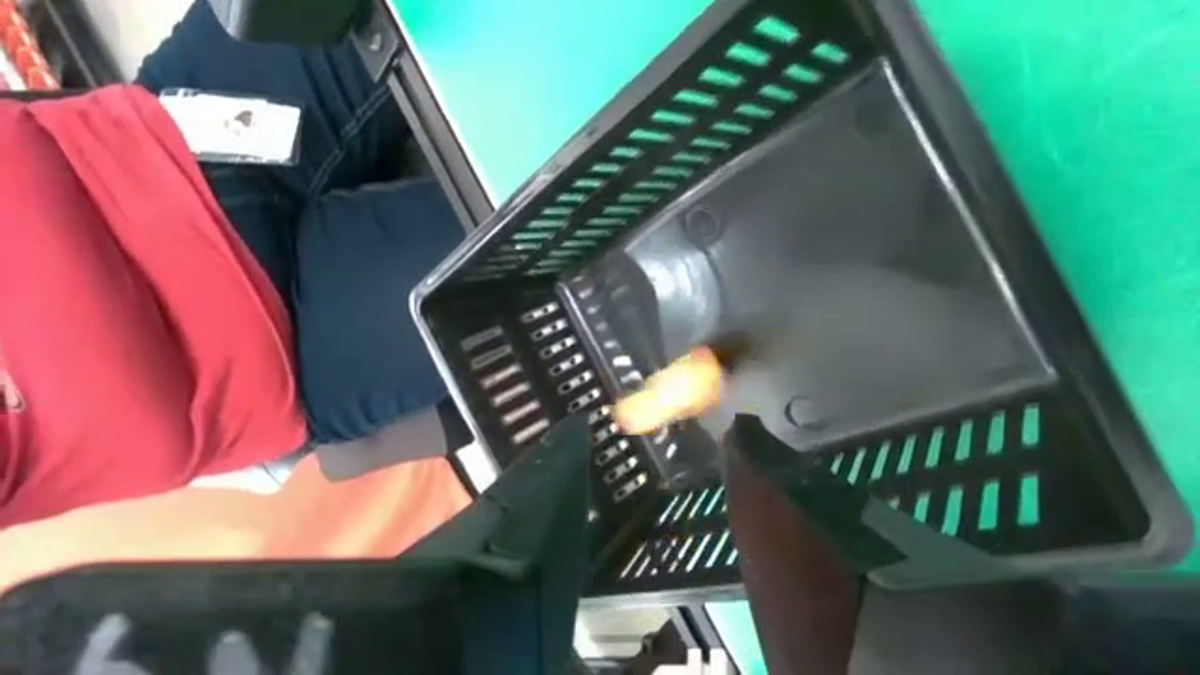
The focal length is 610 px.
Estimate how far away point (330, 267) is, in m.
0.523
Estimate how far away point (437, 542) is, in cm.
6.2
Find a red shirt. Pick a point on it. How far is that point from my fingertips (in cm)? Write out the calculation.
Where the fingertips would meet: pixel (660, 443), depth ~ 10.9 cm
Red shirt: pixel (132, 282), depth ~ 45.8 cm
Forward = object depth - fingertip depth = 45.8 - 10.9 = 34.9 cm
Right of the fingertips ~ -36.7 cm
Down from the fingertips ~ -6.2 cm
Total distance = sqrt(forward**2 + right**2 + down**2) = sqrt(34.9**2 + (-36.7)**2 + (-6.2)**2) = 51.0 cm
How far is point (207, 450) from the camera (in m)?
0.522
